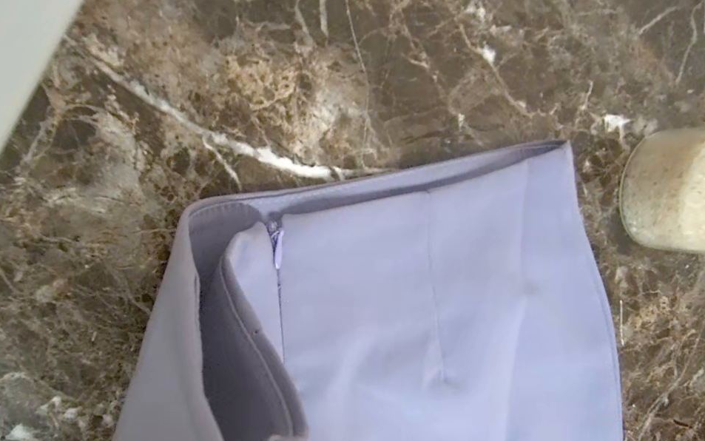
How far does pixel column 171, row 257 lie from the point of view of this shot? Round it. 19 cm
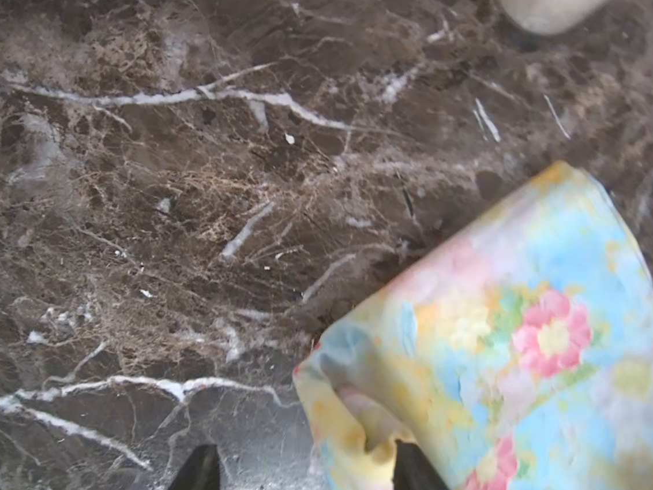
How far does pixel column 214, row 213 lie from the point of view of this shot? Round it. 23 cm
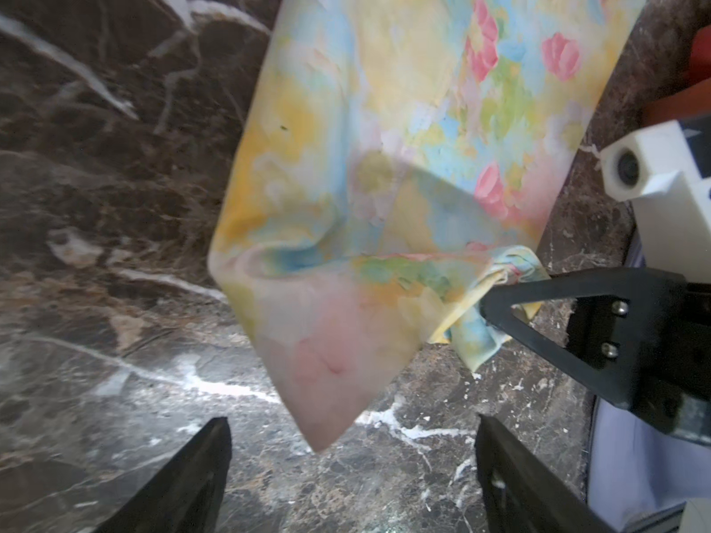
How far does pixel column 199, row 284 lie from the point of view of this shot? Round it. 14 cm
